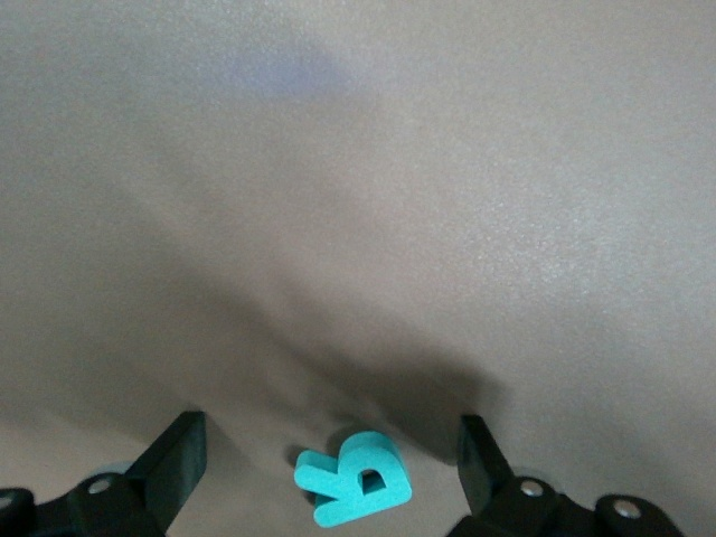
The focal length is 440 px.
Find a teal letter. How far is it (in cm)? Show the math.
Position in the image: (355, 479)
Endpoints: (311, 492), (402, 461)
Size in pixels = sqrt((402 - 311)^2 + (492 - 461)^2) = 96 px
Actual size: about 3.1 cm
Distance = focal length * actual size / size in pixels = 440 * 3.1 / 96 = 14.2 cm
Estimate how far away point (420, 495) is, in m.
0.15
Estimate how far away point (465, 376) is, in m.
0.14
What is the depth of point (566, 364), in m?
0.14
